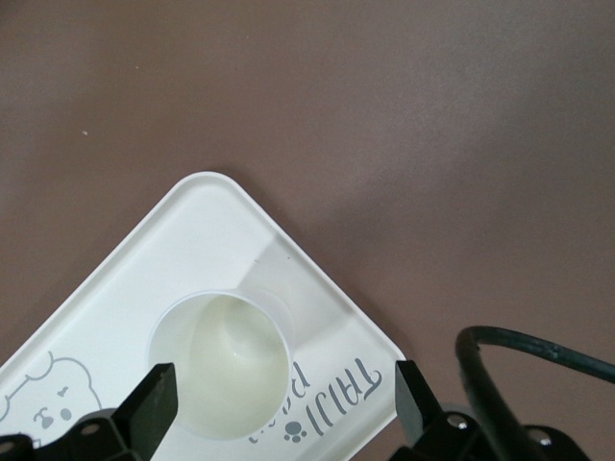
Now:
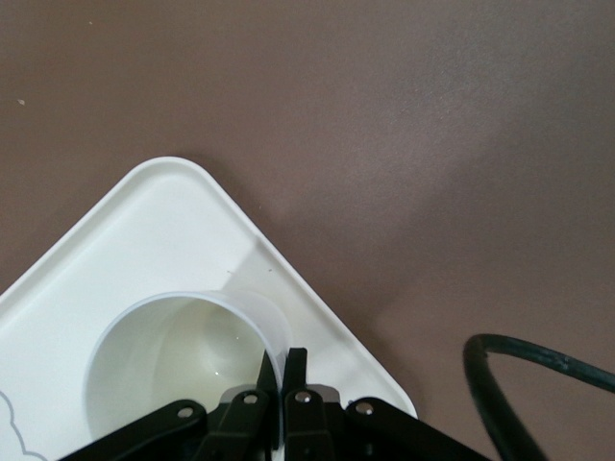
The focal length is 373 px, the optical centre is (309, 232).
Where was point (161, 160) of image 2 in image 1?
[199, 175]
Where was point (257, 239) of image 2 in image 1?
[276, 233]
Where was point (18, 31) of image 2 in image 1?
[81, 76]
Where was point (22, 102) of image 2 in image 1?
[85, 133]
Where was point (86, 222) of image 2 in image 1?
[143, 226]
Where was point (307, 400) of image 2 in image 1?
on the gripper
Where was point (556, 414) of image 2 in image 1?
[521, 362]
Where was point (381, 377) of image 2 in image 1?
[379, 339]
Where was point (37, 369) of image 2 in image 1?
[108, 344]
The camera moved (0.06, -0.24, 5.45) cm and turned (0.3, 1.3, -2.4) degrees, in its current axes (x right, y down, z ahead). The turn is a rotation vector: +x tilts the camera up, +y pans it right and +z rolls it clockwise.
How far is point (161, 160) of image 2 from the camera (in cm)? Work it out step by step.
In image 1: (199, 175)
Lens distortion: small
Without the rotation = (199, 175) rotated by (-0.3, -1.3, 2.4) degrees = (192, 172)
Parallax in x = 192 - 161 = 31 px
Pixels from centre = 192 - 309 = -117 px
Depth = (focal length * move right - pixels from centre * move ahead) / parallax = (373 * 0.06 - (-117) * 5.45) / 31 = (22.38 - (-637.65)) / 31 = 660.03 / 31 = 21.3 cm
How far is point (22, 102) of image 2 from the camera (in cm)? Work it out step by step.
In image 1: (85, 133)
Lens distortion: small
Without the rotation = (85, 133) rotated by (-0.3, -1.3, 2.4) degrees = (78, 124)
Parallax in x = 78 - 22 = 56 px
Pixels from centre = 78 - 309 = -231 px
Depth = (focal length * move right - pixels from centre * move ahead) / parallax = (373 * 0.06 - (-231) * 5.45) / 56 = (22.38 - (-1258.95)) / 56 = 1281.33 / 56 = 22.9 cm
